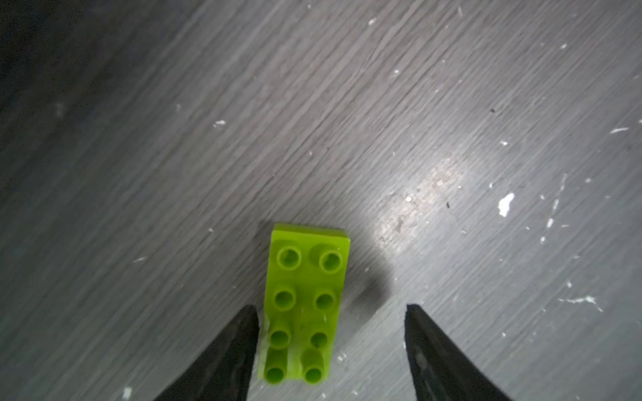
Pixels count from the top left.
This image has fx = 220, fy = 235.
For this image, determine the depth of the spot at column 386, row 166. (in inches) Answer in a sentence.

Seen from the camera, the spot at column 386, row 166 lies at a depth of 4 inches.

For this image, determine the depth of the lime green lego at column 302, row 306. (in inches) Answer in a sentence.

Seen from the camera, the lime green lego at column 302, row 306 lies at a depth of 4 inches.

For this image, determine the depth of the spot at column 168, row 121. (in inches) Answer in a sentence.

Seen from the camera, the spot at column 168, row 121 lies at a depth of 3 inches.

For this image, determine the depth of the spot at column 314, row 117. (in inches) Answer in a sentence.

Seen from the camera, the spot at column 314, row 117 lies at a depth of 4 inches.

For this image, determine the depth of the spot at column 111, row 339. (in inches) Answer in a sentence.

Seen from the camera, the spot at column 111, row 339 lies at a depth of 4 inches.

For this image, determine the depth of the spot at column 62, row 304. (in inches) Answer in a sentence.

Seen from the camera, the spot at column 62, row 304 lies at a depth of 4 inches.

